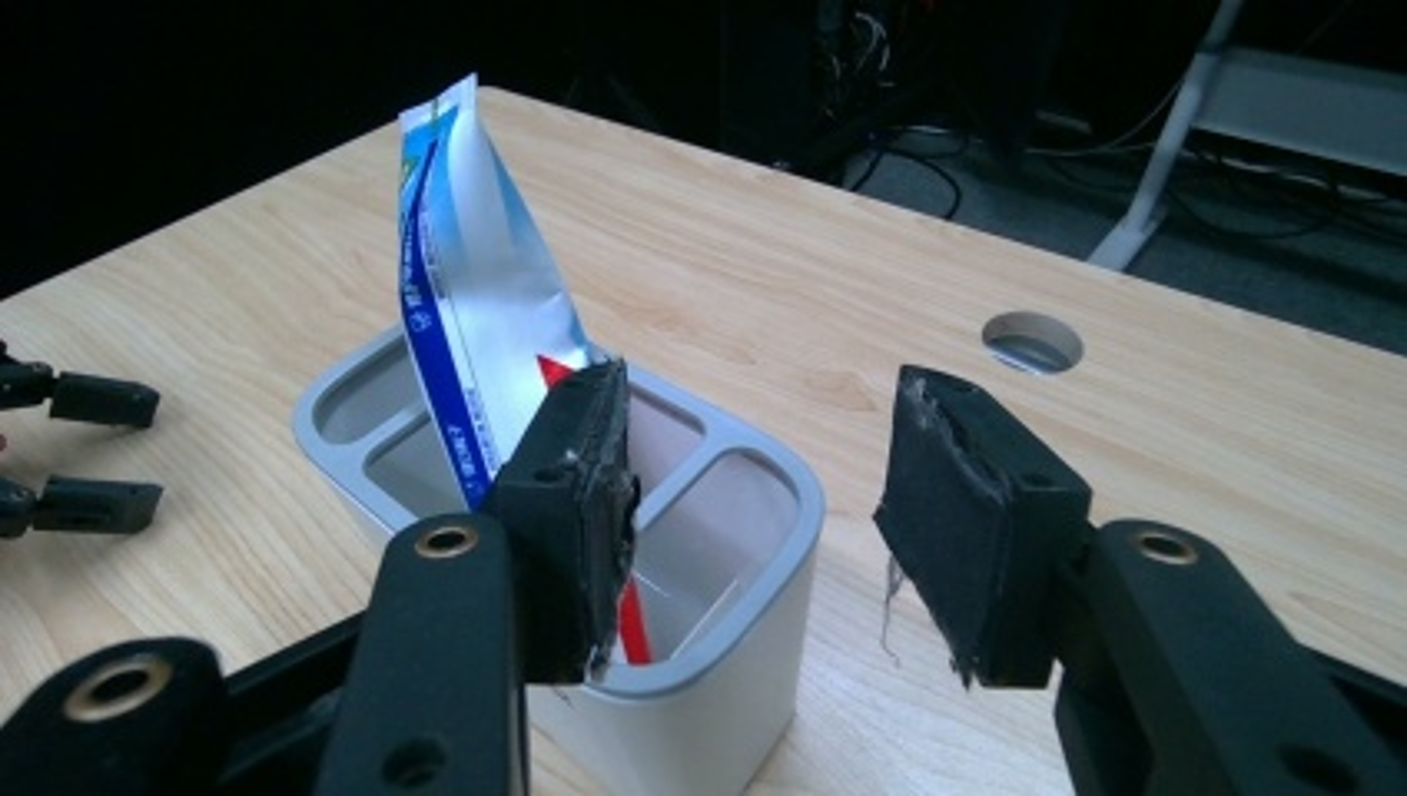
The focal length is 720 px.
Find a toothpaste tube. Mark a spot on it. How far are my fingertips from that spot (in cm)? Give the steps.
Where the fingertips would meet: pixel (759, 439), depth ~ 11.2 cm
Toothpaste tube: pixel (496, 336), depth ~ 19.3 cm
Ahead = object depth - fingertip depth = 19.3 - 11.2 = 8.1 cm
Right of the fingertips ~ -6.4 cm
Down from the fingertips ~ -2.3 cm
Distance = sqrt(ahead**2 + right**2 + down**2) = sqrt(8.1**2 + (-6.4)**2 + (-2.3)**2) = 10.6 cm
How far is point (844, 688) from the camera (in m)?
0.25
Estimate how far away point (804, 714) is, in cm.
24.7
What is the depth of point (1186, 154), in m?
1.73
